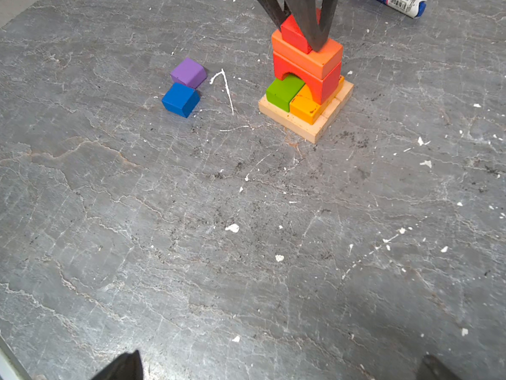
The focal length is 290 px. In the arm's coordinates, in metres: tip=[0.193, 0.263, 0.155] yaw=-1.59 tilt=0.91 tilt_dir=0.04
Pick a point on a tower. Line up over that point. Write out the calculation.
Tower: pixel (306, 77)
Going straight down, the gripper lands at: (290, 355)
Offset right in the picture ≈ 0.023 m
Offset up in the picture ≈ 0.218 m
Picture right, in the arm's axes = (cos(yaw), sin(yaw)) = (cos(-1.59), sin(-1.59)) = (-0.019, -1.000)
Picture up, in the arm's axes = (-sin(yaw), cos(yaw)) = (1.000, -0.019)
Move = offset right * picture right + offset up * picture up = 0.023 * (-0.019, -1.000) + 0.218 * (1.000, -0.019) = (0.218, -0.027) m
Goal = tip + move = (0.193, 0.263) + (0.218, -0.027) = (0.411, 0.236) m
Length of the move = sqrt(0.218^2 + (-0.027)^2) = 0.220 m
Lined up to begin with (within 0.02 m)? 0.220 >= 0.02, so no
